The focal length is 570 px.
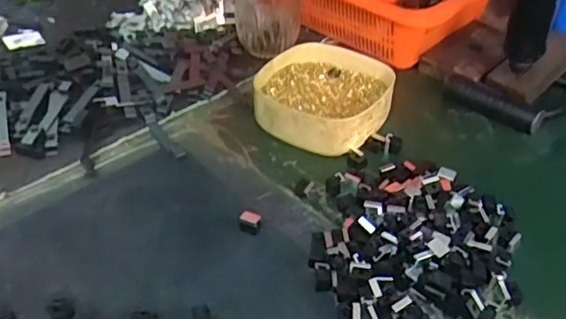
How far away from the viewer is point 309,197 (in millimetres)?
552

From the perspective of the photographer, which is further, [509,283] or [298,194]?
[298,194]

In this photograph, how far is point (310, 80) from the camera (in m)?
0.67

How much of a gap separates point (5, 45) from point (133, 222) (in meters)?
0.37

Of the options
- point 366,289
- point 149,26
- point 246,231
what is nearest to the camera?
point 366,289

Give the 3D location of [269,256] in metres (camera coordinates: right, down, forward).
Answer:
(-0.011, 0.083, 0.490)

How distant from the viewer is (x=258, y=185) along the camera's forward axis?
55.6cm

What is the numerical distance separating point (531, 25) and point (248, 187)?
1.057 ft

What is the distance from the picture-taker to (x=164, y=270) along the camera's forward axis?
19.06 inches

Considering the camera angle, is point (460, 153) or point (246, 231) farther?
point (460, 153)

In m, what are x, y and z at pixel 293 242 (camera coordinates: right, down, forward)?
(0.009, 0.073, 0.499)

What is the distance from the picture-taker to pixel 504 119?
2.141 feet

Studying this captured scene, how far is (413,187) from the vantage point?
54.2 centimetres

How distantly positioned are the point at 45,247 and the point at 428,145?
391mm

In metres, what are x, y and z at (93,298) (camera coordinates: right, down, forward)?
(-0.152, 0.111, 0.457)

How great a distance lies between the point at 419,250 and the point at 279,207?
0.14 m

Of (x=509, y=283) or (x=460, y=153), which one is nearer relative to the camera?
(x=509, y=283)

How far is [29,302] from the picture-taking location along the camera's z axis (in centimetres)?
45.3

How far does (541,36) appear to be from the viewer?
0.58 metres

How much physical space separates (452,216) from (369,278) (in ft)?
0.38

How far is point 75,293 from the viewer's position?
18.13 inches

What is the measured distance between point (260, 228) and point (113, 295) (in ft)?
0.45

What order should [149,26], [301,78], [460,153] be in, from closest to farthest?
1. [460,153]
2. [301,78]
3. [149,26]
